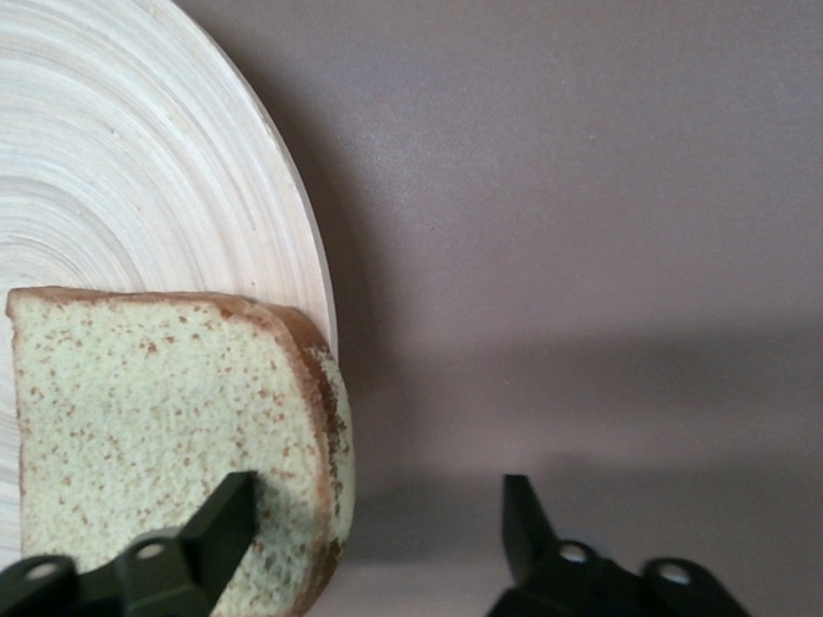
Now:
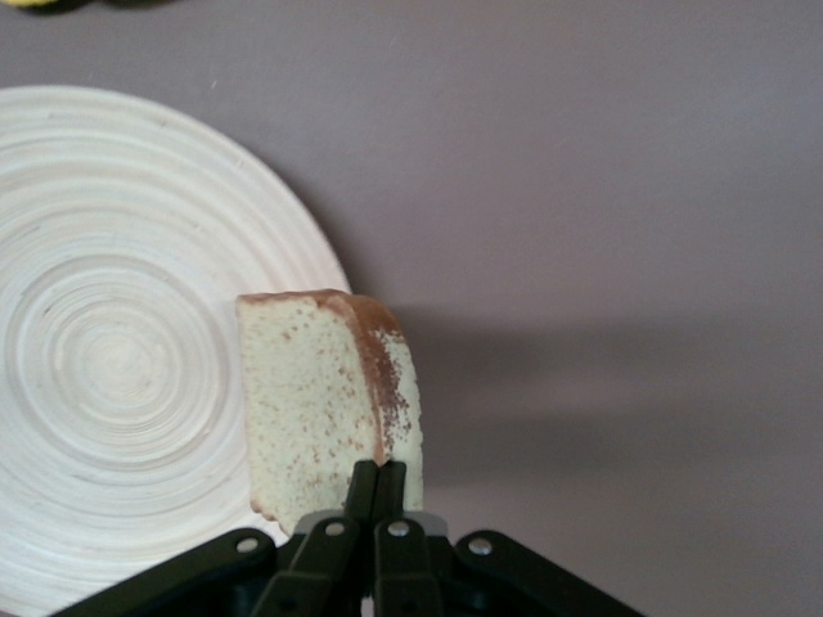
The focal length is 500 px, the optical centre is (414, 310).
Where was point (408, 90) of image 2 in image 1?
out of view
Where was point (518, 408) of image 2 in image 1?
[612, 396]
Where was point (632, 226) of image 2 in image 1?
[805, 52]
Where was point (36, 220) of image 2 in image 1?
out of view
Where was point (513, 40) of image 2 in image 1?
out of view
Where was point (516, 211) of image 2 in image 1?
[581, 58]
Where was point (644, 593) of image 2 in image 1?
out of view
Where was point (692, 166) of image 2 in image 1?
out of view
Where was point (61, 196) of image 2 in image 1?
out of view
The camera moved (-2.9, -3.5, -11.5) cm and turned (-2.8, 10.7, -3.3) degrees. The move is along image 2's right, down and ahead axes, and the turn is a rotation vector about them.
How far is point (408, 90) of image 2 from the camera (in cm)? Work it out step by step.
In image 1: out of view, so can't triangulate
Depth by eye: about 28.0 cm
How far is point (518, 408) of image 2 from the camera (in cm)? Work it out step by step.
In image 1: (612, 396)
Lens distortion: small
With the camera's turn undone = (612, 396) rotated by (2.8, -10.7, 3.3) degrees = (505, 375)
Parallax in y = 375 - 408 = -33 px
Pixels from centre = 375 - 310 = 65 px
Depth = (focal length * move down - pixels from centre * move ahead) / parallax = (500 * (-3.5) - 65 * (-11.5)) / (-33) = (-1750 - (-747.5)) / (-33) = -1002.5 / (-33) = 30.4 cm
